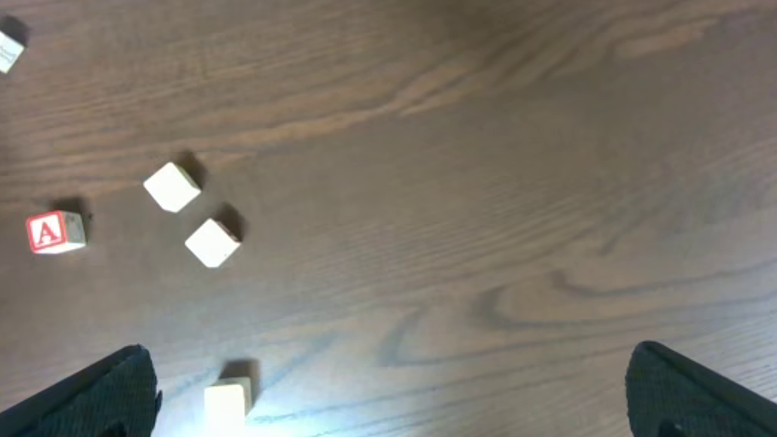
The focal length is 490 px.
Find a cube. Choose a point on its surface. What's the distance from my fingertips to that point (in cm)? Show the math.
Where the fingertips would meet: pixel (382, 381), depth ≈ 9.5 cm
Cube: pixel (54, 228), depth ≈ 41.0 cm
Forward = object depth - fingertip depth = 41.0 - 9.5 = 31.5 cm
Right of the fingertips ≈ -28.1 cm
Down from the fingertips ≈ -1.3 cm
Distance = √(forward² + right² + down²) = √(31.5² + (-28.1)² + (-1.3)²) = 42.2 cm
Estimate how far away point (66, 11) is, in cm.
46.7
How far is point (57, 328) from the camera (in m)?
0.429
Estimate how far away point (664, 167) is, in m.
0.468
